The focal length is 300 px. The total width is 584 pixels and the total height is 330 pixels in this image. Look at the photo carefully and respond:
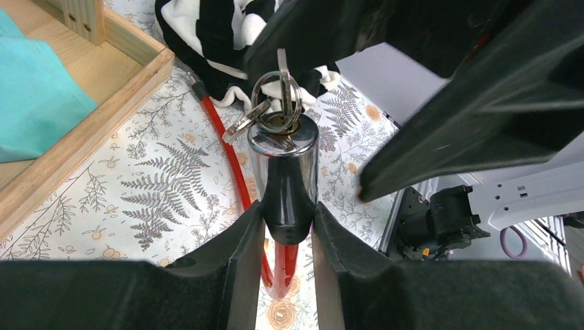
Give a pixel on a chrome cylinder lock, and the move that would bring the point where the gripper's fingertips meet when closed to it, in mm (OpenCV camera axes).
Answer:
[283,165], offset (-1, -20, -54)

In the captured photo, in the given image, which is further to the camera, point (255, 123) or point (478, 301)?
point (255, 123)

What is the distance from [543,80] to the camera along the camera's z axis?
0.271ft

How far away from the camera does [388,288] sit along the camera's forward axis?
0.041 m

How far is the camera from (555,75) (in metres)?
0.084

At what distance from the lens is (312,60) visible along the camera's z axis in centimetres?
12.4

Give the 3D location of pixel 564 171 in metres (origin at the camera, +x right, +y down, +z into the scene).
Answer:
(0.334, 0.004, 0.361)

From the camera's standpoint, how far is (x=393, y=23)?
13.7 centimetres

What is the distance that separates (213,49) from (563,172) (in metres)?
0.492

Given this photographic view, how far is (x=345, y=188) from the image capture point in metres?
0.535

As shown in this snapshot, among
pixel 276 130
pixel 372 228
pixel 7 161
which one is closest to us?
pixel 276 130

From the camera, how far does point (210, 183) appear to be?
1.369 ft

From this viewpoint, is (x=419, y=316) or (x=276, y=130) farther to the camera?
(x=276, y=130)

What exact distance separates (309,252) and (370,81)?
1.537ft

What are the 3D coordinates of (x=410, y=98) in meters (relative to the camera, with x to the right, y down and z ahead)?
(0.282, -0.168, 0.713)

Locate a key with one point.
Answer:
[279,93]

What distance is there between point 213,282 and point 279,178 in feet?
0.170

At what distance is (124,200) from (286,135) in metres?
0.333

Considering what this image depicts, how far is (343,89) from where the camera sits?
0.652 m
